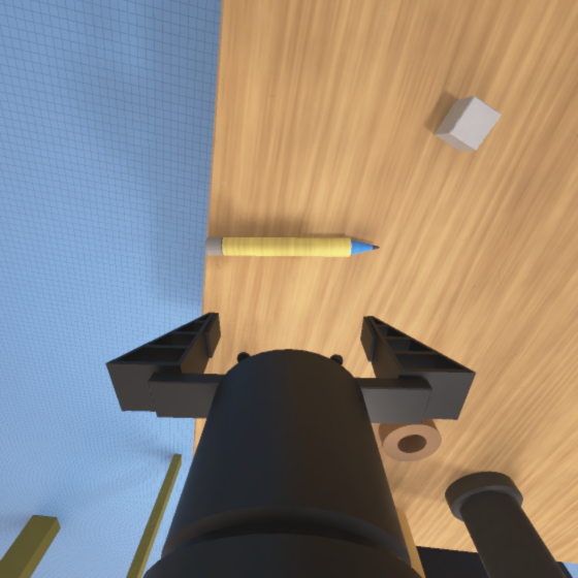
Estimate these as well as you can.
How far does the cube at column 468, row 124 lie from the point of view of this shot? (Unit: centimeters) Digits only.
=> 17.0
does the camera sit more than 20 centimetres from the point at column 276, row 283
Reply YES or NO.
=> YES
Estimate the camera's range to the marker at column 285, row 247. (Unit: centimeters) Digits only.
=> 21.3
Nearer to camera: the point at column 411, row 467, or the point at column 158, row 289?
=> point at column 411, row 467
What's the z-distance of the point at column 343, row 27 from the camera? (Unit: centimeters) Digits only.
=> 16.7
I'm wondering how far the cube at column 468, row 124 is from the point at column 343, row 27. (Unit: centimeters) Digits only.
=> 9.6
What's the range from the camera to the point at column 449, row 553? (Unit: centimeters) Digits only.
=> 66.1
